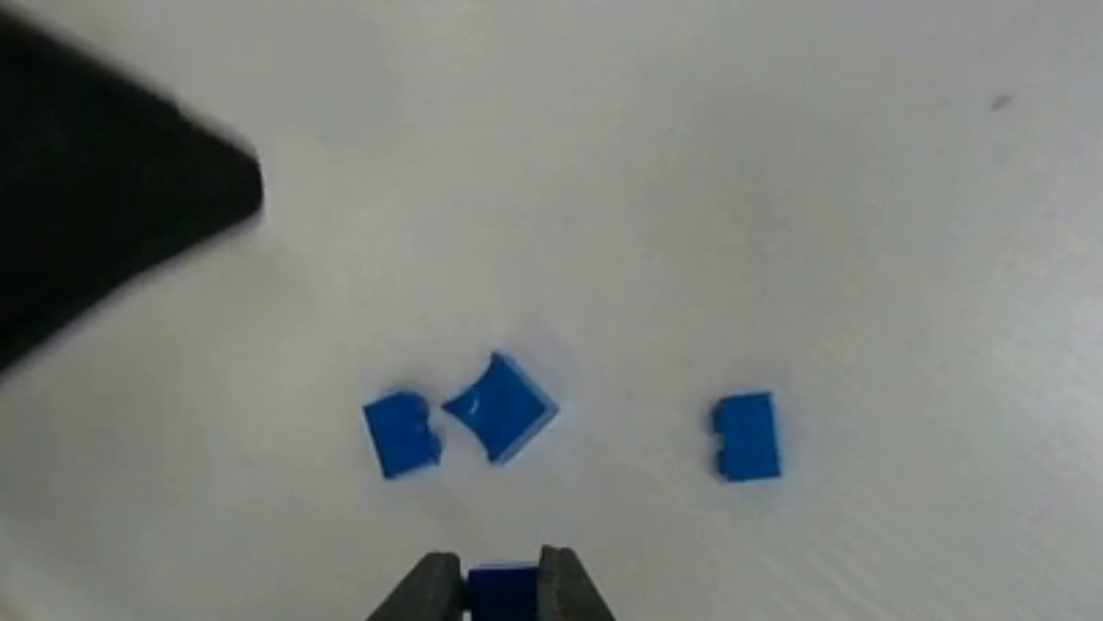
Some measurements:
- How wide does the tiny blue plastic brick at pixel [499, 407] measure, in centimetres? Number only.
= 1.6
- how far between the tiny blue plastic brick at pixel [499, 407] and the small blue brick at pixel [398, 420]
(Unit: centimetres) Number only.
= 2.1
